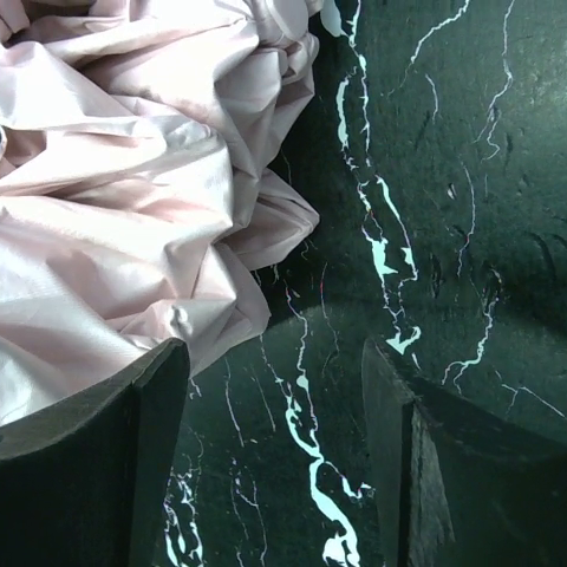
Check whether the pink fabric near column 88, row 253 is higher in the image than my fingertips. yes
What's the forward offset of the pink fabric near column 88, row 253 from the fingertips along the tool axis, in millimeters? 40
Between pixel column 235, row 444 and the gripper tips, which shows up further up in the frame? the gripper tips
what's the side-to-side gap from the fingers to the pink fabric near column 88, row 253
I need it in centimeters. 6.4 to the left
